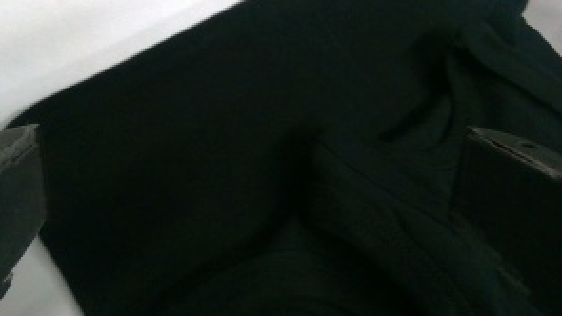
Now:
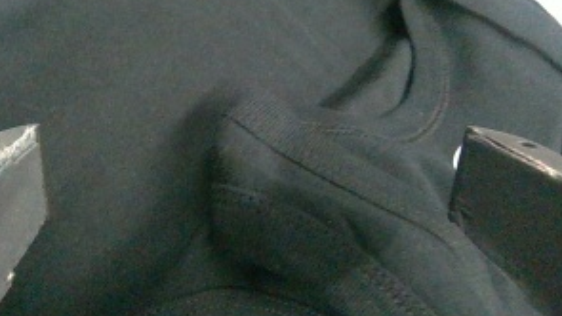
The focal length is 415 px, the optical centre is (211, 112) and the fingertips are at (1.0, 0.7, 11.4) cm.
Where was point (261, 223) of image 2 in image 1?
[339, 209]
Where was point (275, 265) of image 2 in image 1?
[347, 237]
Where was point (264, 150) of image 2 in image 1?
[341, 163]
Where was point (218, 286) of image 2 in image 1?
[304, 249]
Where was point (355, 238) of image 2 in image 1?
[399, 225]
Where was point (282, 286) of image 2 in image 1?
[352, 256]
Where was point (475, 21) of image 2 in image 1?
[504, 84]
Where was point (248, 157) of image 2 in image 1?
[330, 166]
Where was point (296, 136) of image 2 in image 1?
[362, 157]
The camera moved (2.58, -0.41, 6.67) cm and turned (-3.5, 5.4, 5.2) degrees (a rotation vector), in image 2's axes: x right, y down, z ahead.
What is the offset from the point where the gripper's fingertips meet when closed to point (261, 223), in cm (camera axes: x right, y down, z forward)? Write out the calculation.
In image 1: (339, 209)
Lens distortion: small
With the camera's turn undone = (339, 209) rotated by (3.5, -5.4, -5.2) degrees = (303, 171)
Parallax in y = 171 - 223 = -52 px
Pixels from centre = 171 - 112 = 59 px
Depth = (focal length × move down - pixels from centre × move ahead) / parallax = (415 × (-0.41) - 59 × 6.67) / (-52) = (-170.15 - 393.53) / (-52) = -563.68 / (-52) = 10.8 cm
Right of the camera = (x - centre x) × depth / focal length = (261 - 211) × 10.8 / 415 = 1.3 cm
Down from the camera = (y - centre y) × depth / focal length = (223 - 112) × 10.8 / 415 = 2.9 cm
From the fingertips = (right, down, depth) - fingertips = (1.3, 2.9, 10.8) - (1.0, 0.7, 11.4) = (0.3, 2.2, -0.6) cm
Between the fingers? no
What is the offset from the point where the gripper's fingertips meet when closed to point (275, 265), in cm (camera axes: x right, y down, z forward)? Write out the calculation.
In image 1: (347, 237)
Lens distortion: small
With the camera's turn undone = (347, 237) rotated by (3.5, -5.4, -5.2) degrees = (312, 196)
Parallax in y = 196 - 265 = -69 px
Pixels from centre = 196 - 112 = 84 px
Depth = (focal length × move down - pixels from centre × move ahead) / parallax = (415 × (-0.41) - 84 × 6.67) / (-69) = (-170.15 - 560.28) / (-69) = -730.43 / (-69) = 10.6 cm
Right of the camera = (x - centre x) × depth / focal length = (275 - 211) × 10.6 / 415 = 1.6 cm
Down from the camera = (y - centre y) × depth / focal length = (265 - 112) × 10.6 / 415 = 3.9 cm
From the fingertips = (right, down, depth) - fingertips = (1.6, 3.9, 10.6) - (1.0, 0.7, 11.4) = (0.6, 3.2, -0.8) cm
Between the fingers? no
